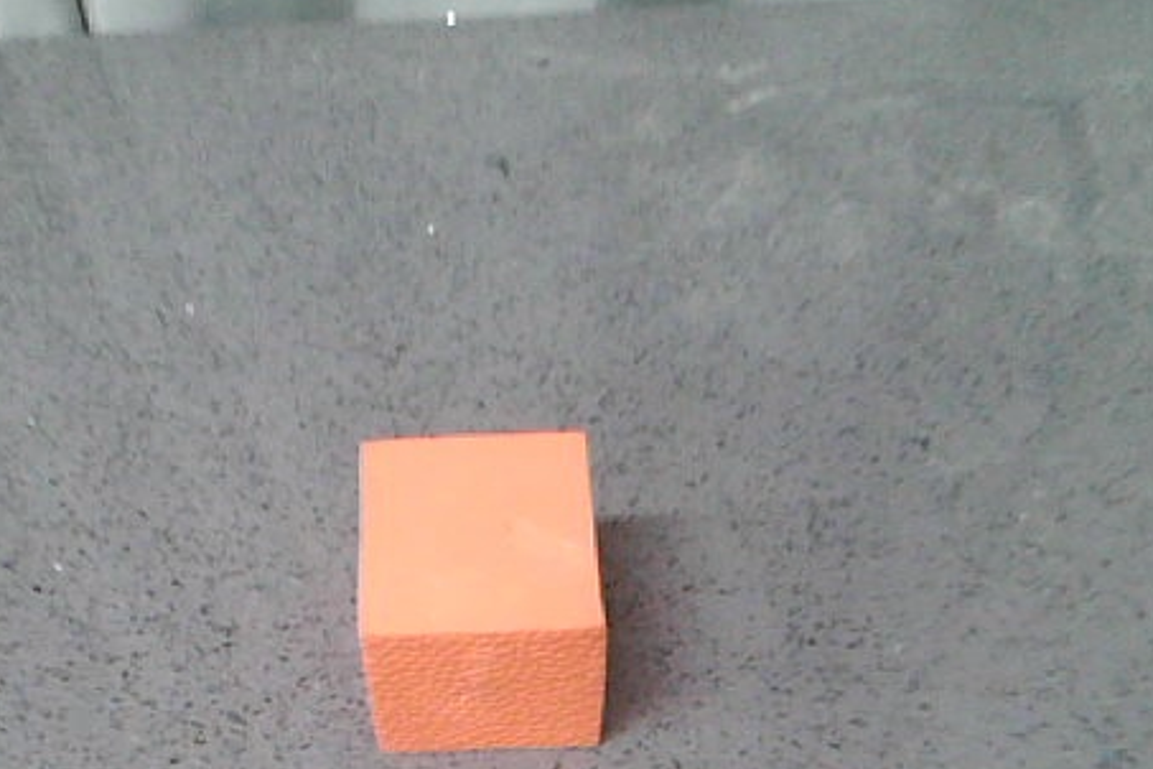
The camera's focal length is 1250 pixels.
I'm about to grab the orange cube. How wide is it? [millimetres]
Approximately 58 millimeters.
Let me know the length of the orange cube. [millimetres]
Approximately 83 millimeters.
I'd like the distance from the camera to the orange cube. [millimetres]
Approximately 298 millimeters.
